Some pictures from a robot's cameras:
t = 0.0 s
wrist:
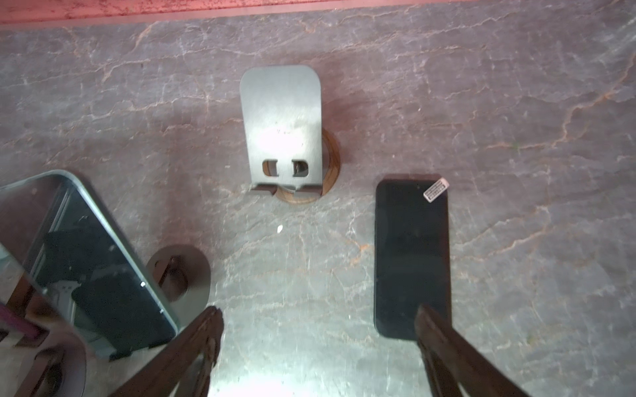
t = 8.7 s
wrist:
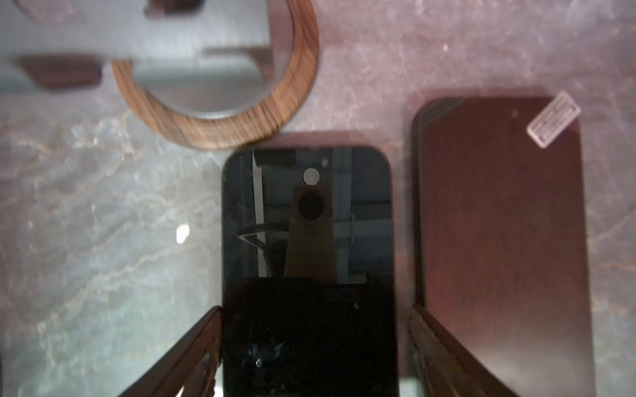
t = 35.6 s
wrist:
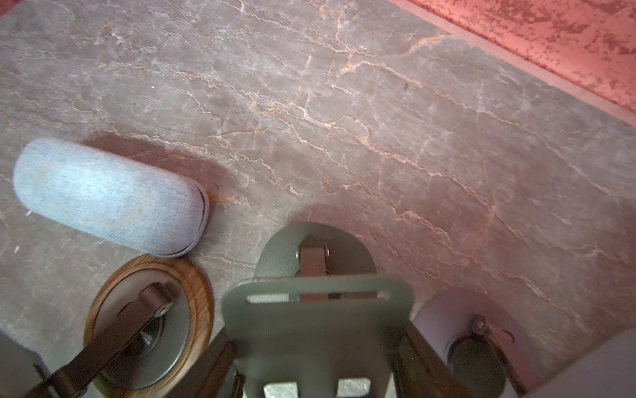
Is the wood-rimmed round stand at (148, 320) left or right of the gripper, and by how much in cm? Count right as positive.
-10.6

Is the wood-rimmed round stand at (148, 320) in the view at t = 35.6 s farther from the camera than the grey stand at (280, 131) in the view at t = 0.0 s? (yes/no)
no

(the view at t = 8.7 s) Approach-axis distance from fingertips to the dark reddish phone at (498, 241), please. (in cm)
1.5

